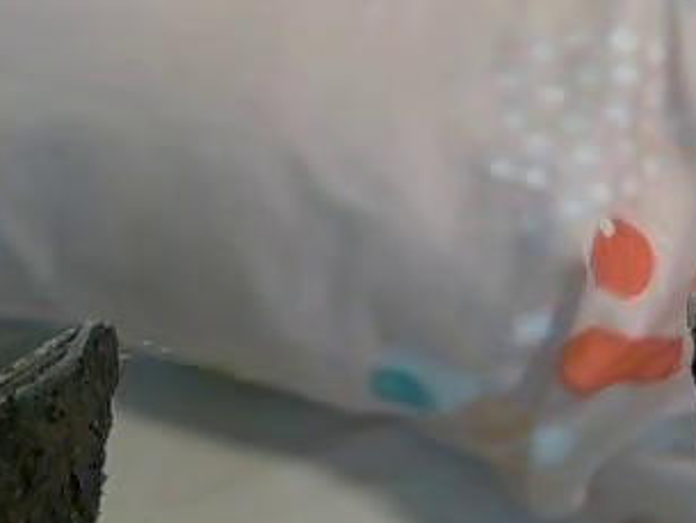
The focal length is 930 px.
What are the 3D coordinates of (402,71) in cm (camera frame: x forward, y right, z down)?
(27.4, 1.6, -5.6)

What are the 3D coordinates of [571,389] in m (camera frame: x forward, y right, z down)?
(0.267, 0.064, 0.036)

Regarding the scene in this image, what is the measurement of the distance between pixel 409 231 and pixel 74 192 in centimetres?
12.6

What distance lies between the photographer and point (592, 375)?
0.863ft

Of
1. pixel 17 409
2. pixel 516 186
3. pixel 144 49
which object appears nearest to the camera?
pixel 17 409

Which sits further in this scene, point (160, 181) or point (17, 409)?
point (160, 181)

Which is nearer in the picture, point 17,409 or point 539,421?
point 17,409

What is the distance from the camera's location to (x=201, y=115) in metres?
0.295

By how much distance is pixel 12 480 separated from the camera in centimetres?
7.7

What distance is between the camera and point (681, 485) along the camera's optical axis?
0.880 ft

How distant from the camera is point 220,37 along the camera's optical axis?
292mm

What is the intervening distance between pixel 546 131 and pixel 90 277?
0.176 metres

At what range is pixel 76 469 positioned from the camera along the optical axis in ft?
0.310

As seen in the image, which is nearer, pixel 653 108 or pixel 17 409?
pixel 17 409

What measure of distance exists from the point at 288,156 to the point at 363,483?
15.4cm

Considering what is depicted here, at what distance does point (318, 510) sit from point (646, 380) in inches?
6.38

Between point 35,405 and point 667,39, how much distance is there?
0.234m

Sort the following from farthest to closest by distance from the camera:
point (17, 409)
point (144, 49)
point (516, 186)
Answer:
point (144, 49)
point (516, 186)
point (17, 409)

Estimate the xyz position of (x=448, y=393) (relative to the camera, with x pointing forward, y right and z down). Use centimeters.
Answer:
(29.6, 3.2, 4.2)

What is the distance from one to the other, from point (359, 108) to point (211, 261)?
0.074 metres

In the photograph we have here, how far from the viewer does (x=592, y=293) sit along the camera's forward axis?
0.258m

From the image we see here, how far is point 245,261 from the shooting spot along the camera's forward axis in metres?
0.302

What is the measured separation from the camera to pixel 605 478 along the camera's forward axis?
0.281 metres
